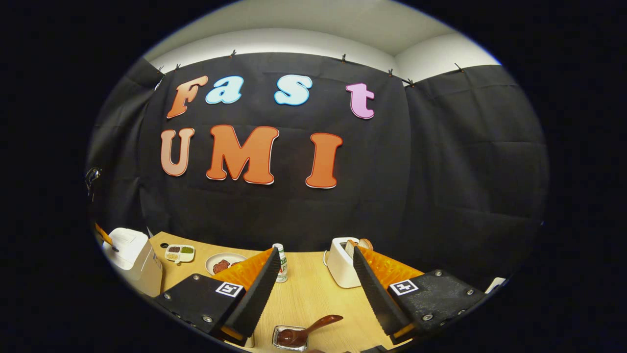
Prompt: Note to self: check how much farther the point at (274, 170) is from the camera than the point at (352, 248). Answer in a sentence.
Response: I'd say 24.6 centimetres.

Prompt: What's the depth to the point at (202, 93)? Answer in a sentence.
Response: I'd say 57.0 centimetres.

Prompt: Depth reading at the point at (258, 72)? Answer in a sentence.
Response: Its depth is about 62.4 centimetres.

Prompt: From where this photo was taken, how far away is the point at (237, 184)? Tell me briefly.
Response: Maybe 68.5 centimetres.

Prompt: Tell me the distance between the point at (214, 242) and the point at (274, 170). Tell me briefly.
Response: About 59.7 centimetres, straight-line.

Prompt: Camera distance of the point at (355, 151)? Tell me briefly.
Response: Roughly 76.3 centimetres.

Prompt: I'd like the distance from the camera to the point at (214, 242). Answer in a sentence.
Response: Its depth is about 69.5 centimetres.

